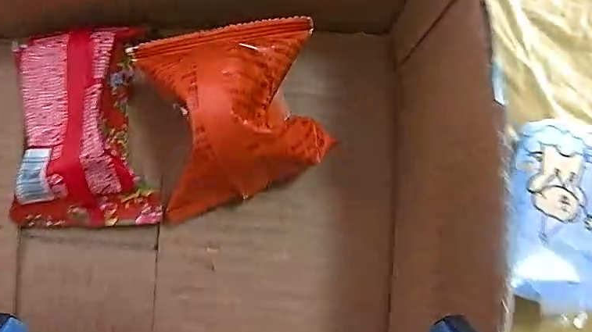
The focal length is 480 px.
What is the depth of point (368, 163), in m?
0.231
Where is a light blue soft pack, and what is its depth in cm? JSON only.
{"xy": [570, 169], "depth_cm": 20.0}
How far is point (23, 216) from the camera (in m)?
0.237
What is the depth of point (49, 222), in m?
0.241
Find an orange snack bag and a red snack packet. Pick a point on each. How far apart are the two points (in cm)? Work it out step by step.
Orange snack bag: pixel (227, 74), depth: about 19.4 cm
Red snack packet: pixel (74, 176), depth: about 21.6 cm
Gap across the image: about 8.2 cm
Depth gap = 21.6 - 19.4 = 2.2 cm
Total distance = sqrt(gap across the image^2 + depth gap^2) = sqrt(8.2^2 + 2.2^2) = 8.5 cm
